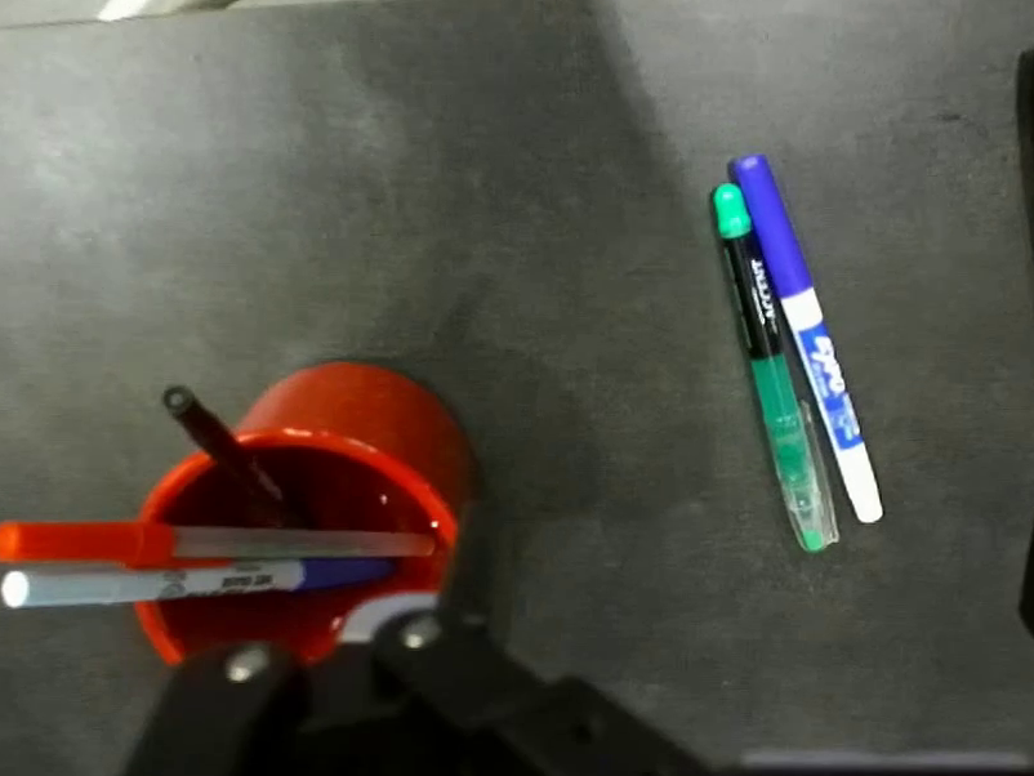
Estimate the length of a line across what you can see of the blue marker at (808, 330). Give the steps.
Physical size ≈ 13.6 cm
Endpoints: (745, 157), (878, 519)
Apparent size = √((878 - 745)² + (519 - 157)²) = 386 px
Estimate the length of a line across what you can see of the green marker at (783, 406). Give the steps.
Physical size ≈ 13.2 cm
Endpoints: (727, 184), (820, 549)
Apparent size = √((820 - 727)² + (549 - 184)²) = 377 px
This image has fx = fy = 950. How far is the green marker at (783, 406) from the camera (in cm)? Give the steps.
Distance = focal length · physical size / apparent size = 950 · 13.2 / 377 = 33.3 cm
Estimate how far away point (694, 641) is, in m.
0.360
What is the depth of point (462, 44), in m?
0.282
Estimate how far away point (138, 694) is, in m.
0.357
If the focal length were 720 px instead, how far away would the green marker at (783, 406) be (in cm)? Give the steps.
Distance = focal length · physical size / apparent size = 720 · 13.2 / 377 = 25.2 cm
